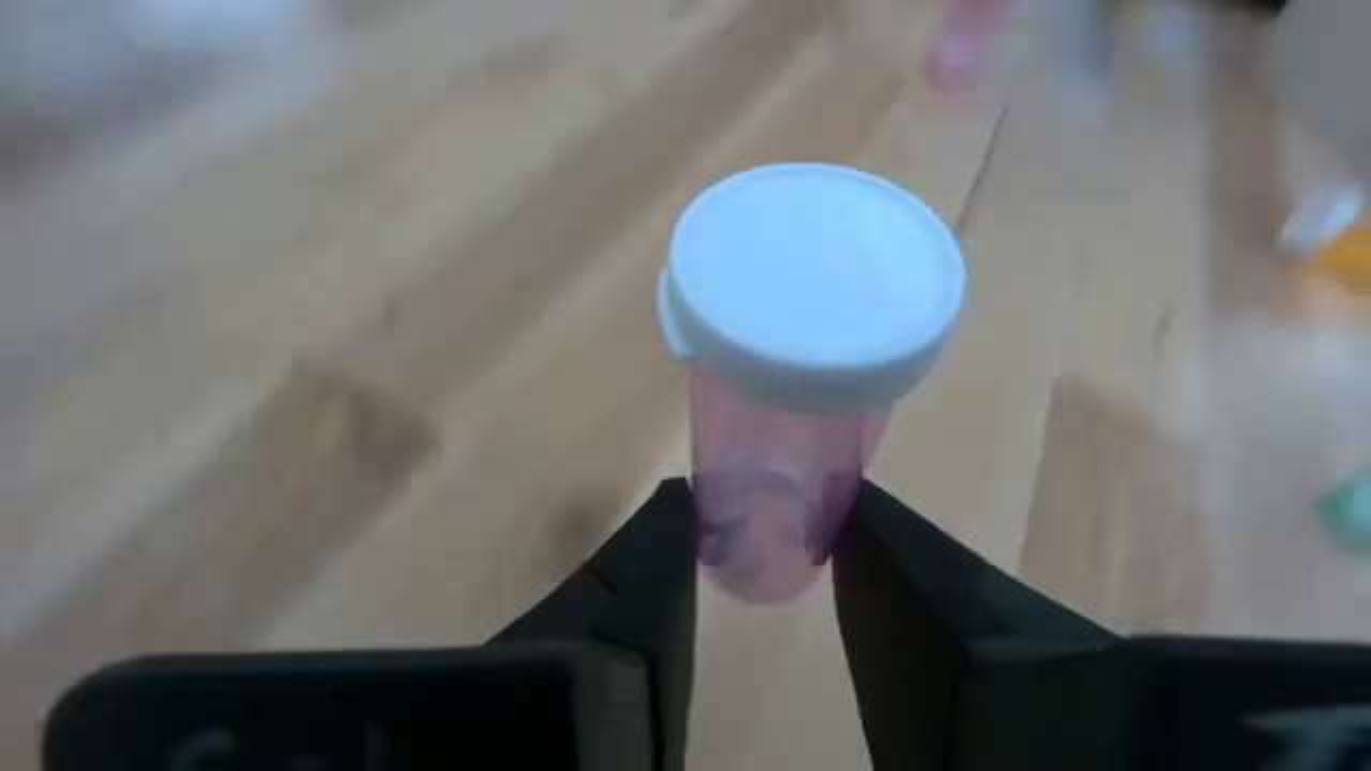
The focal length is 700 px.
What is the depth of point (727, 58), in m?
0.291
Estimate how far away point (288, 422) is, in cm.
15.3
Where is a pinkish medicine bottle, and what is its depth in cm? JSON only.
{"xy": [810, 288], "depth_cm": 6.4}
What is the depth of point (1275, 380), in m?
0.236
